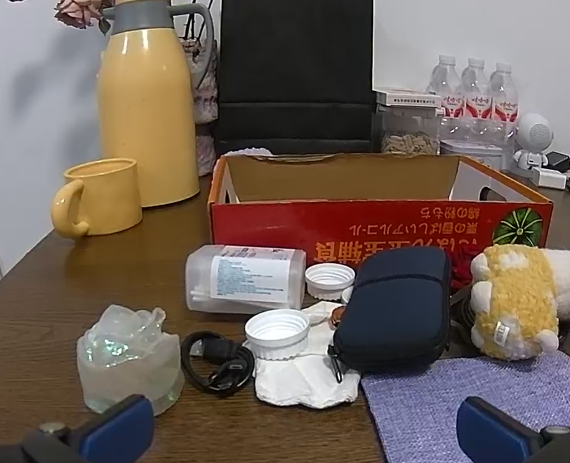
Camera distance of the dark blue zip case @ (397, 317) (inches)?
approximately 10.5 inches
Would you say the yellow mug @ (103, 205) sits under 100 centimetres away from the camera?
yes
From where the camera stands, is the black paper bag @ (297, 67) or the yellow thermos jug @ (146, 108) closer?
the yellow thermos jug
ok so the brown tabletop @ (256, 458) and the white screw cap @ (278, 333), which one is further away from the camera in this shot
the white screw cap
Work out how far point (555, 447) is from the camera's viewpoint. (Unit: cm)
approximately 7.6 centimetres
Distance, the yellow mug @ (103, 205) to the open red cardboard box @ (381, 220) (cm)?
approximately 32.2 centimetres
